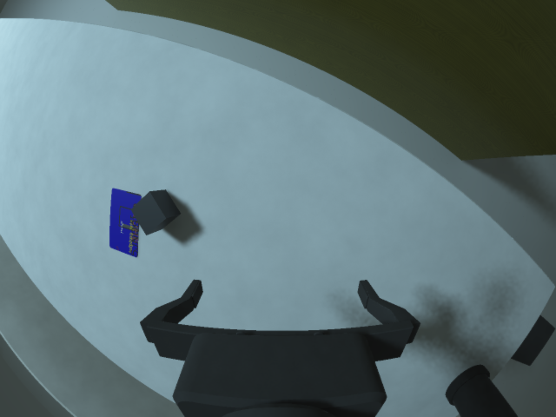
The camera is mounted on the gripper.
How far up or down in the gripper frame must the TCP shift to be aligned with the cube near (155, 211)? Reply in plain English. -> In the end effector frame, the vertical misalignment between the approach axis and the cube near (155, 211) is 2.0 cm up.
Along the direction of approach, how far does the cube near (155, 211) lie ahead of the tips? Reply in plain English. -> To be level with the cube near (155, 211), the gripper must still advance 9.7 cm.
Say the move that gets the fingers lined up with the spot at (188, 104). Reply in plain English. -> The lateral and vertical move bringing the gripper in line with the spot at (188, 104) is 10.7 cm left and 13.4 cm up.
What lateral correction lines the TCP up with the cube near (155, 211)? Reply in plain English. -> The left-right offset of the cube near (155, 211) with respect to the end effector is 13.4 cm left.
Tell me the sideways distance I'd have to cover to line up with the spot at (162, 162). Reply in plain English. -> Seen from the wrist camera, the spot at (162, 162) is offset from the fingertips by 14.1 cm left.
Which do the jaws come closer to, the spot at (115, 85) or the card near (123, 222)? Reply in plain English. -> Relative to the fingertips, the closer of the spot at (115, 85) and the card near (123, 222) is the card near (123, 222).
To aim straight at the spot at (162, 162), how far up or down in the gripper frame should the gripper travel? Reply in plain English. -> Aligning the fingers with the spot at (162, 162), as seen in the wrist camera, takes a vertical move of 6.7 cm up.
